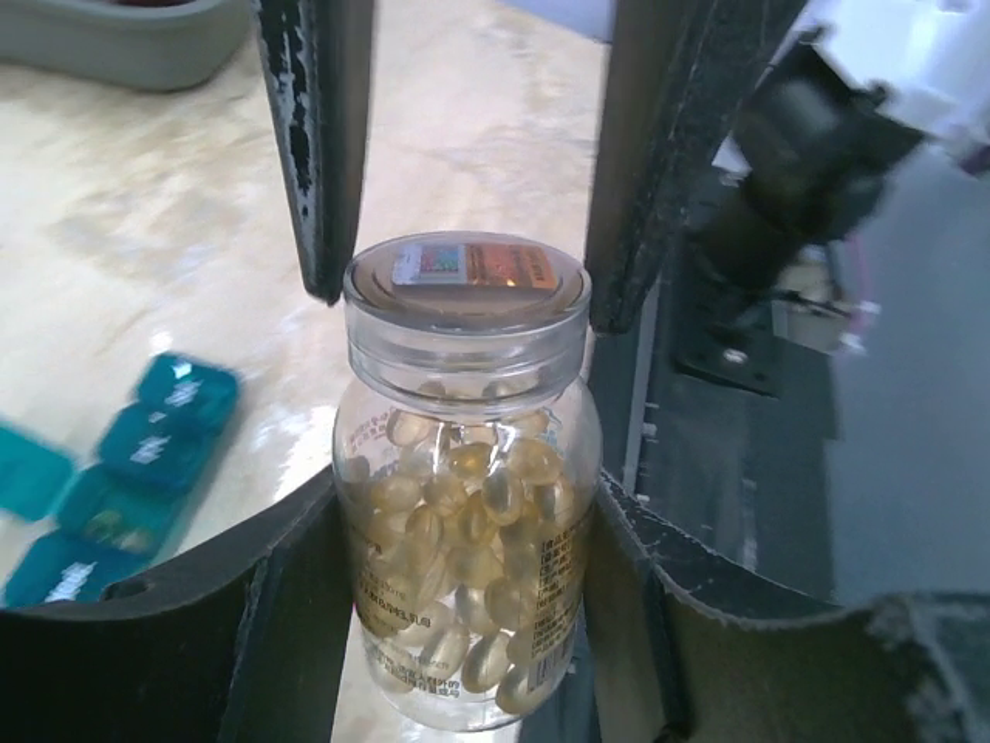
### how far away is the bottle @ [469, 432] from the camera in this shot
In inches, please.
3.7

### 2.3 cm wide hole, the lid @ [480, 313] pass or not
No

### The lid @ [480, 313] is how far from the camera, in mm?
86

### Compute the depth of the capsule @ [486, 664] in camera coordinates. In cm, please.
11.3

